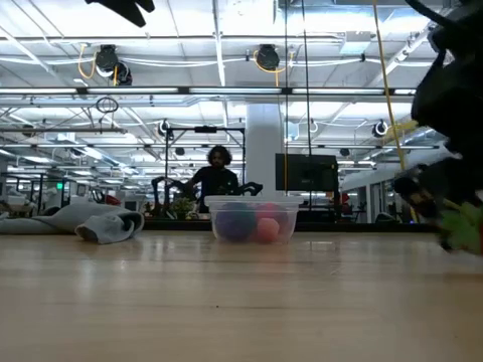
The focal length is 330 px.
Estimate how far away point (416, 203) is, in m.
0.330
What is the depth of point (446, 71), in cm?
25.5
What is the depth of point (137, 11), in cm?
47.4
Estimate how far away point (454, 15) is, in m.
0.295
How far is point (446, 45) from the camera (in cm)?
29.9
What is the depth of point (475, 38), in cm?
27.3
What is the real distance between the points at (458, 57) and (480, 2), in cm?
4.4
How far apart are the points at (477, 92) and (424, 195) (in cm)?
11.1
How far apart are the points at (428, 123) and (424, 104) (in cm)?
2.4
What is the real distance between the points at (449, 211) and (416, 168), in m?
0.066
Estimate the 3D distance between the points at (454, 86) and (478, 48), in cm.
7.1
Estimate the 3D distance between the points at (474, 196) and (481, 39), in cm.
13.0
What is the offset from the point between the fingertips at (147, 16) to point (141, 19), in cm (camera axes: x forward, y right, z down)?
2.0, -1.4, -0.6
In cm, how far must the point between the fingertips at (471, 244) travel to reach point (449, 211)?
3.5
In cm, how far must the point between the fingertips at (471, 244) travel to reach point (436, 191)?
6.5
